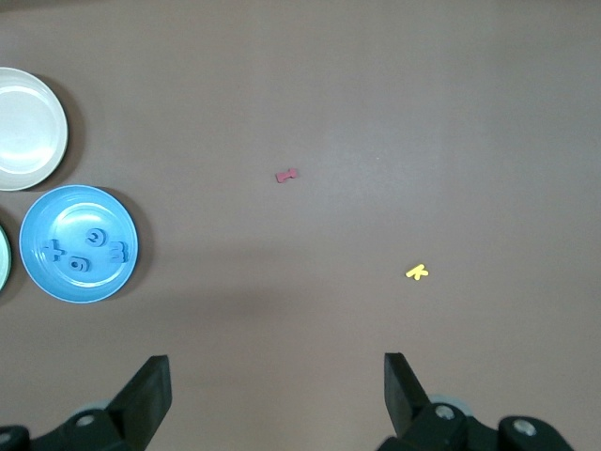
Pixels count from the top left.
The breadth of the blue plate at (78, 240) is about 19 cm.
